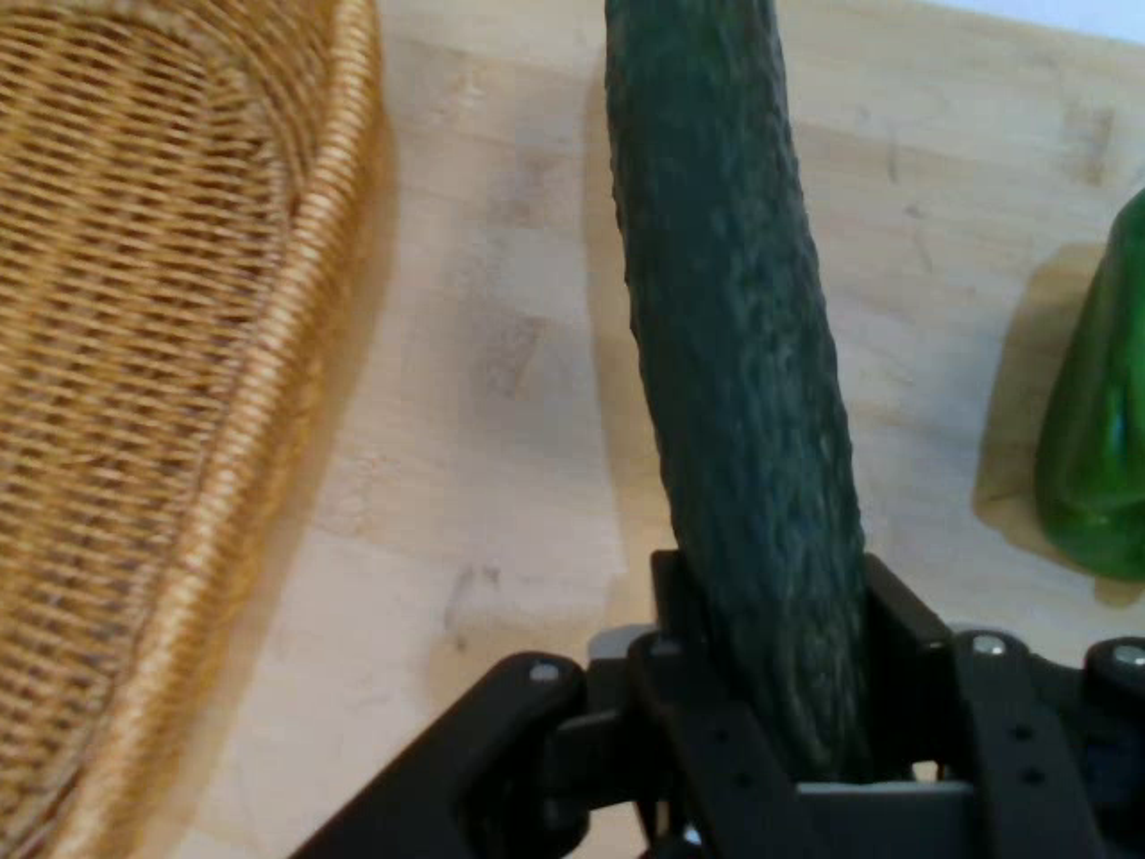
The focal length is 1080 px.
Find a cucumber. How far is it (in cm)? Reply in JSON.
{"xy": [729, 314], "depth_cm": 15.7}
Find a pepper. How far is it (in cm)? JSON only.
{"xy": [1092, 448], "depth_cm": 21.2}
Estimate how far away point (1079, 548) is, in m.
0.238
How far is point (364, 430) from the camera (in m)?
0.288
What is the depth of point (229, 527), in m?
0.208
